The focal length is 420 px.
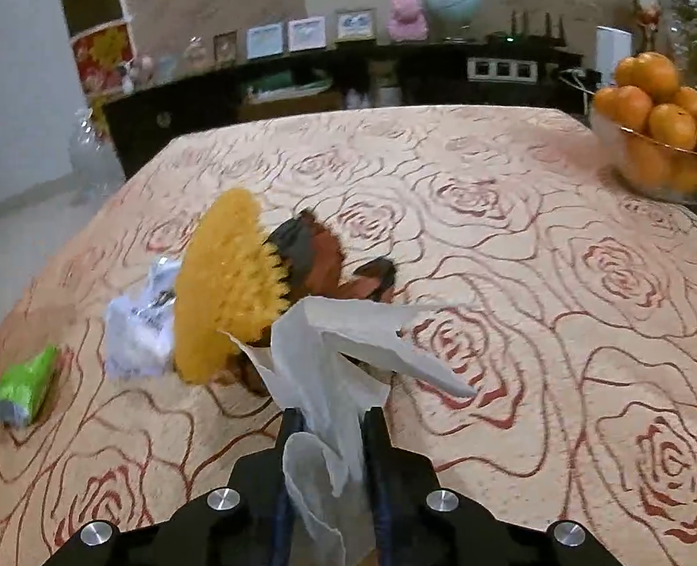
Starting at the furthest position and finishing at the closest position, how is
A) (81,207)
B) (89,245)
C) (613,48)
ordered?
(81,207) > (613,48) > (89,245)

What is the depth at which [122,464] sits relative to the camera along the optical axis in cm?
16.3

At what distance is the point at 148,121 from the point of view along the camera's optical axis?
129.7 centimetres

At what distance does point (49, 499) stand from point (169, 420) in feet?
0.26

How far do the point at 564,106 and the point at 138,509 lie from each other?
4.829 ft

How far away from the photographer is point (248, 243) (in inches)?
5.81

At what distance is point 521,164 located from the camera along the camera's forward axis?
39.5 cm

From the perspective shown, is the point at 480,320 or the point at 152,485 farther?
the point at 480,320

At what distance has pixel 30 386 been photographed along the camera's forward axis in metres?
0.18

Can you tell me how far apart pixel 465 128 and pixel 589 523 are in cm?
48.8

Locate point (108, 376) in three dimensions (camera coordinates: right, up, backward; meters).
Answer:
(-0.140, -0.052, -0.210)

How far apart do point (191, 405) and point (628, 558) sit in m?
0.21

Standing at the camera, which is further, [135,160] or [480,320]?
[135,160]

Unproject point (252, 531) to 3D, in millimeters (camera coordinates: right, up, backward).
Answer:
(-18, -47, -67)

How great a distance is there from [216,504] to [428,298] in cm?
18.6

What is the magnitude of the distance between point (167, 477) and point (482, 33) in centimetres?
180.0

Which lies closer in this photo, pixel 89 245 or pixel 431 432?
pixel 431 432

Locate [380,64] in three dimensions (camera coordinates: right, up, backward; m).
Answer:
(0.117, 0.780, -1.338)

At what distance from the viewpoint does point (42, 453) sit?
16.6 cm

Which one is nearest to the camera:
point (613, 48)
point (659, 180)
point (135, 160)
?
point (659, 180)

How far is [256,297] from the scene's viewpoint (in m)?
0.14

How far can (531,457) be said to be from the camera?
5.88 inches

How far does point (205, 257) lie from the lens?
0.15 metres
